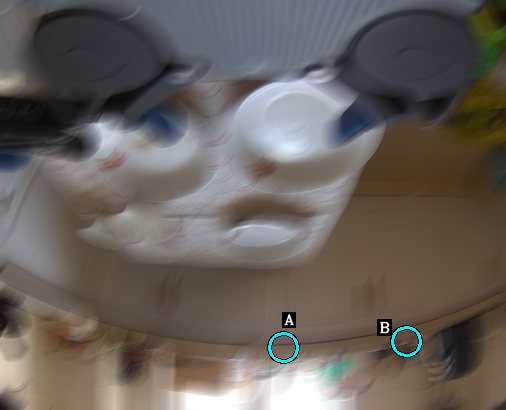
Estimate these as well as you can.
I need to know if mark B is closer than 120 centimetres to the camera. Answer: Yes.
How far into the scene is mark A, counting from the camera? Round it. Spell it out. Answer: Seventy centimetres.
